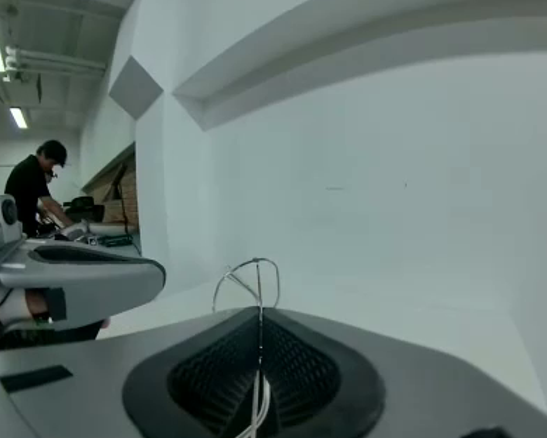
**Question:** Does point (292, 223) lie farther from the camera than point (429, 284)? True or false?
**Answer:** true

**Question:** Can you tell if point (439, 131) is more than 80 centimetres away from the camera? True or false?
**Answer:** false

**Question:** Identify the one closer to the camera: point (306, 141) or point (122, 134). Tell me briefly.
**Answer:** Going with point (306, 141).

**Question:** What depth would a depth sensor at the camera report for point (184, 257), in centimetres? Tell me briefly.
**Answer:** That's 81.3 centimetres.

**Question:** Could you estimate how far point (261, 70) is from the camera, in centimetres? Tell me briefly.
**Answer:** About 62.1 centimetres.

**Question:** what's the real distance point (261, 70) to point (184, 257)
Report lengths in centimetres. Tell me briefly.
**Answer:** Approximately 75.5 centimetres.

